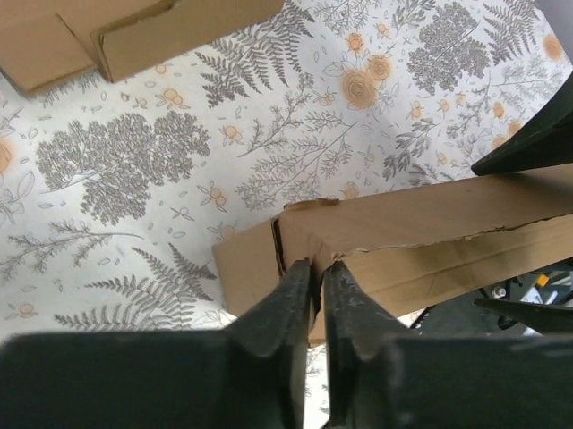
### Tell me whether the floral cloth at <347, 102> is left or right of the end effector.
right

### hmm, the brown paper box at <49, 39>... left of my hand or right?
left

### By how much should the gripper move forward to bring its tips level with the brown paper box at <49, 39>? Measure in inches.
~8.4 inches

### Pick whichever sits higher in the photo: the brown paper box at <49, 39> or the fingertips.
the brown paper box at <49, 39>

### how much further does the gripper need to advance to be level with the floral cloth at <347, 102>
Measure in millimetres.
~281 millimetres

